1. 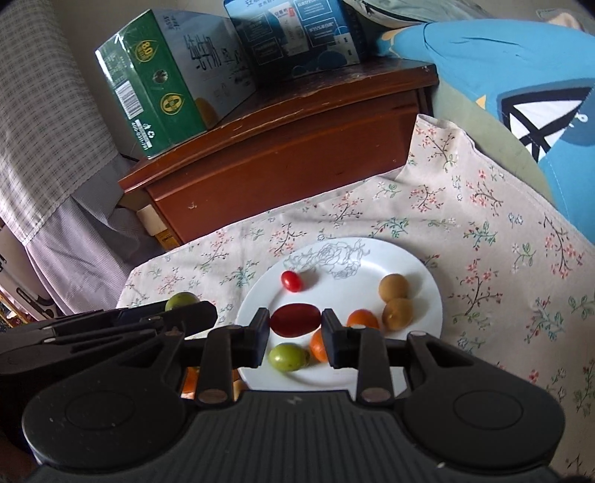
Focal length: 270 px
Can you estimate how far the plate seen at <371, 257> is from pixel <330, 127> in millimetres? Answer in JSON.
{"value_mm": 183}

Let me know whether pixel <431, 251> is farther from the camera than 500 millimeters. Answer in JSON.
{"value": false}

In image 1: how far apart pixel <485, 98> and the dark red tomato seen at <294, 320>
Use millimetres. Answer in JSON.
{"value_mm": 268}

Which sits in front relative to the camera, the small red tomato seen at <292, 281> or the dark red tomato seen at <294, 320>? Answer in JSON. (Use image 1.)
{"value": "dark red tomato"}

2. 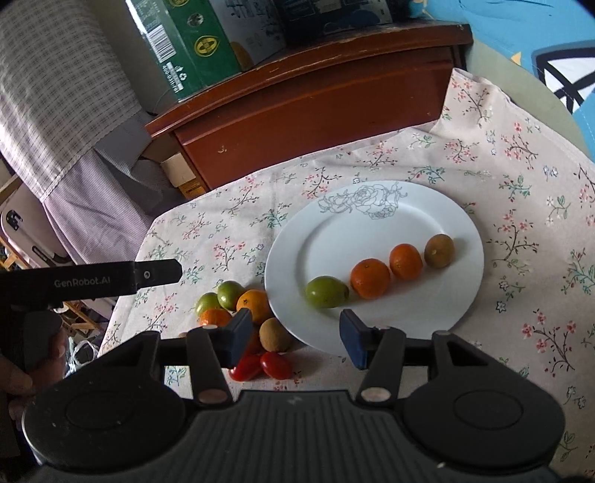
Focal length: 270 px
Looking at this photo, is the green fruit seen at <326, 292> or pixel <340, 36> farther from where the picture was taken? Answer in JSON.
{"value": "pixel <340, 36>"}

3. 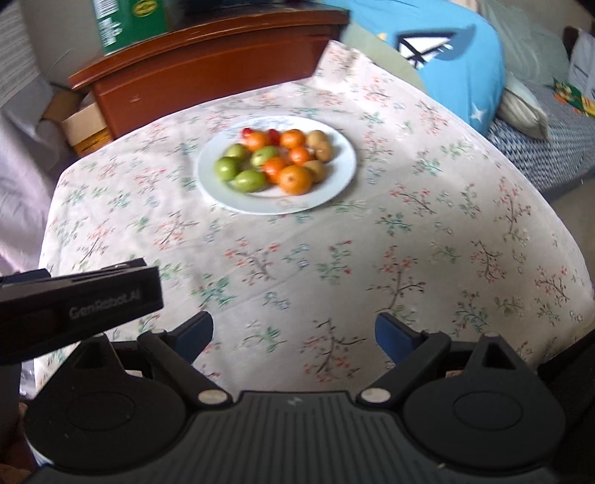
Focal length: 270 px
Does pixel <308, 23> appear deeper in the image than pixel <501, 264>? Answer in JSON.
{"value": true}

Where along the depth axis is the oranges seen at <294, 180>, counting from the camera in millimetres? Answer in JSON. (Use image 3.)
{"value_mm": 289}

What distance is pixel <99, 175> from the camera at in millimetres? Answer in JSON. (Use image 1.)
{"value_mm": 531}

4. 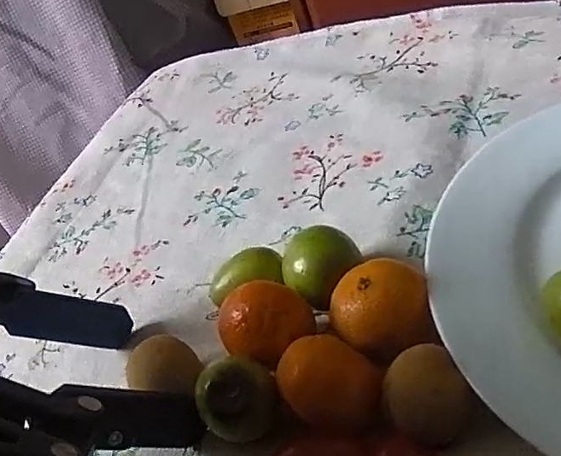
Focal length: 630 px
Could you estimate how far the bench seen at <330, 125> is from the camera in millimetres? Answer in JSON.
{"value_mm": 341}

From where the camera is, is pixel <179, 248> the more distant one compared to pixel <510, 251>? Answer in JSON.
{"value": true}

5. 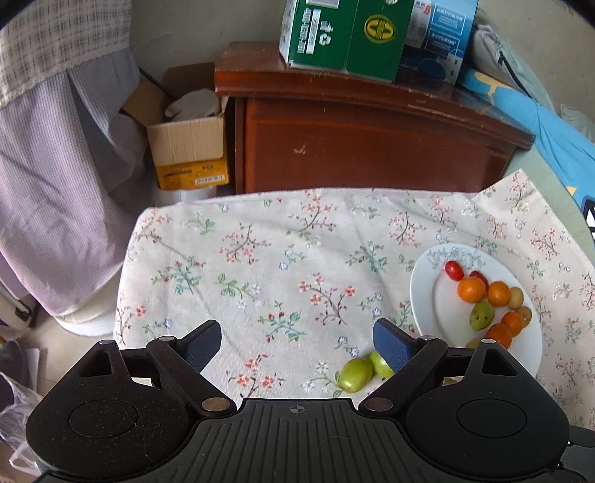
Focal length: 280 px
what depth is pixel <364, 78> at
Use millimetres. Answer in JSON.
{"value_mm": 238}

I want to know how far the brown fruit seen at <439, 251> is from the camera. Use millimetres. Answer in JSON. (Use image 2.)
{"value_mm": 203}

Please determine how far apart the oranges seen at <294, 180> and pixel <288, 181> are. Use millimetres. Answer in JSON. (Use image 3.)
{"value_mm": 7}

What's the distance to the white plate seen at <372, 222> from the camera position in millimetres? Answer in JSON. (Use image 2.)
{"value_mm": 281}

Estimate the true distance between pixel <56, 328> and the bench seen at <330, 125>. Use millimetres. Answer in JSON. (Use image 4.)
{"value_mm": 178}

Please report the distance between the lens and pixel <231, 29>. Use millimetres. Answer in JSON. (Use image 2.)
{"value_mm": 274}

